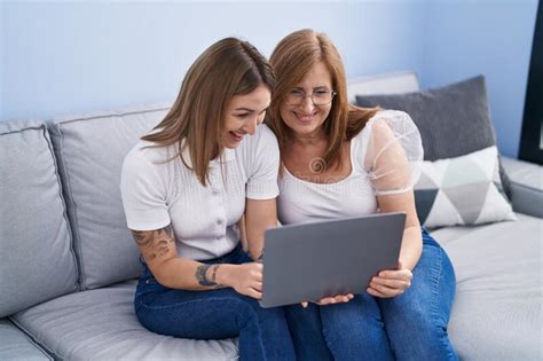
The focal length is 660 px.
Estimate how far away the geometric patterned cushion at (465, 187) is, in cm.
207.0
